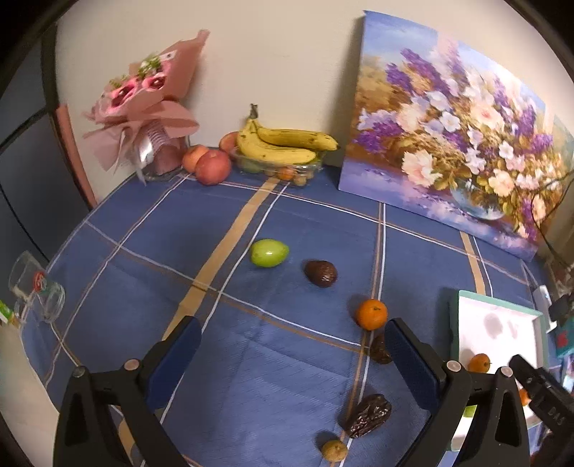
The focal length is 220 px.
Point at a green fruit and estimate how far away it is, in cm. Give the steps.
Location: (268, 253)
Edge pixels: (250, 253), (288, 253)
Size in the image = 288 - 250 = 38 px
True size ≈ 5.1 cm
Distance = focal length × true size / size in the image = 220 × 5.1 / 38 = 29.5 cm
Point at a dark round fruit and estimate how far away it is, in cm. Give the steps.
Location: (321, 273)
Edge pixels: (305, 273), (337, 273)
Size in the image = 337 - 305 = 32 px
True size ≈ 4.2 cm
Distance = focal length × true size / size in the image = 220 × 4.2 / 32 = 28.9 cm
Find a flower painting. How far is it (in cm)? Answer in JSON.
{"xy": [453, 141], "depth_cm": 28.9}
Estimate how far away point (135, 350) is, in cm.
21.1
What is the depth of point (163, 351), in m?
0.070
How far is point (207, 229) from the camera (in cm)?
34.6
